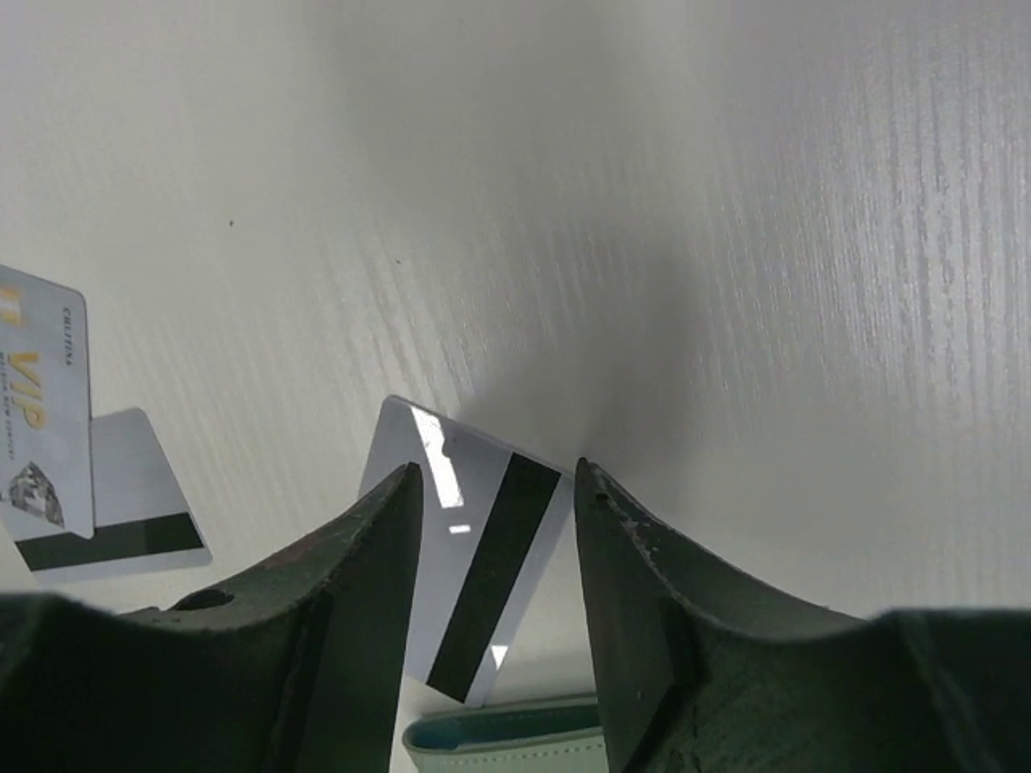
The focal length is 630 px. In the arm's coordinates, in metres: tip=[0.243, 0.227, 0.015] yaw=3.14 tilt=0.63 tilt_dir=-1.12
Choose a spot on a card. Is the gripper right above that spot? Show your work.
Card: pixel (44, 363)
Spot straight below the gripper: (508, 466)
Gap right in the picture ~ -0.147 m
Gap up in the picture ~ 0.013 m
Picture right, in the arm's axes = (cos(yaw), sin(yaw)) = (cos(3.14), sin(3.14)) = (-1.000, 0.002)
Picture up, in the arm's axes = (-sin(yaw), cos(yaw)) = (-0.002, -1.000)
Move = gap right * picture right + gap up * picture up = -0.147 * (-1.000, 0.002) + 0.013 * (-0.002, -1.000) = (0.147, -0.013) m
Goal = tip + move = (0.243, 0.227) + (0.147, -0.013) = (0.390, 0.214) m
Length of the move = sqrt(0.147**2 + (-0.013)**2) = 0.148 m
Lined up (within 0.02 m)? 0.148 >= 0.02, so no
